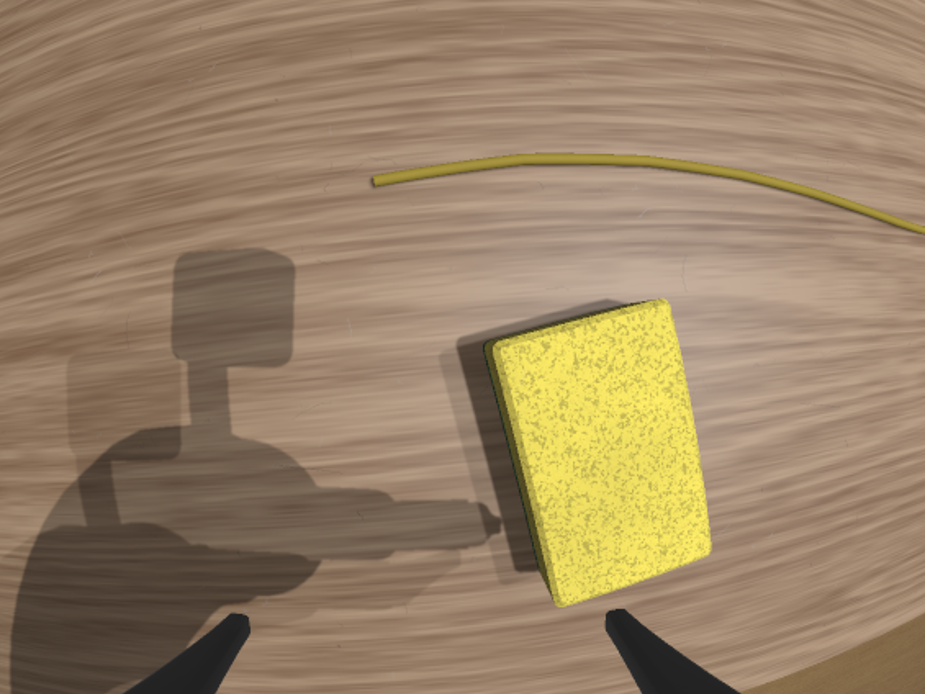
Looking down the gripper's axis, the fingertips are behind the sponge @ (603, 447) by 1.6 in.
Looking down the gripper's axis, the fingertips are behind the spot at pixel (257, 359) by 2.8 in.
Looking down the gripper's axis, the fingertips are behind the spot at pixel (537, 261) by 2.9 in.
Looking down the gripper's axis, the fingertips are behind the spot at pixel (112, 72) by 2.8 in.
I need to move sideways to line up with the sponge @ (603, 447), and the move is 2.1 in to the right.
